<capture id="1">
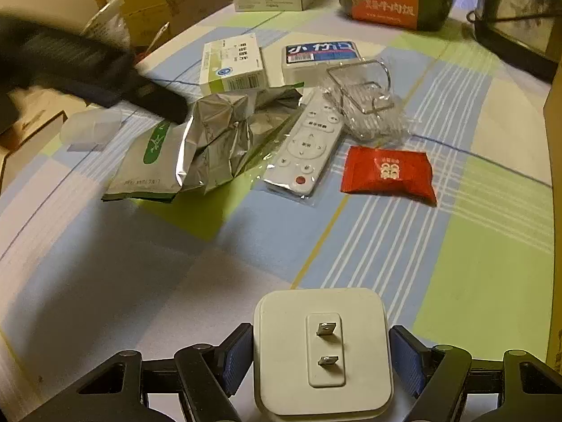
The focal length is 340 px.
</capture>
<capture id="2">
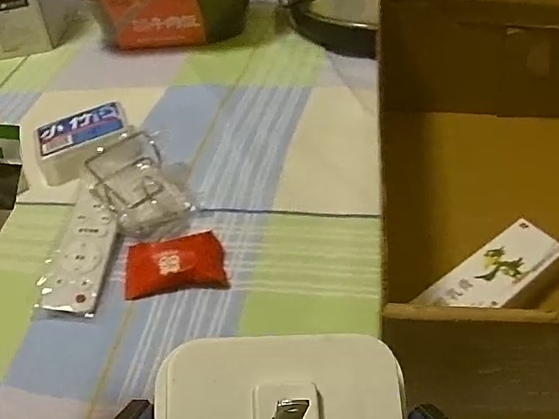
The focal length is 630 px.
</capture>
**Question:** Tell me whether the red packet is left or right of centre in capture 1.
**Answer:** Right.

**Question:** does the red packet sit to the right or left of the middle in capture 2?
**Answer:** Left.

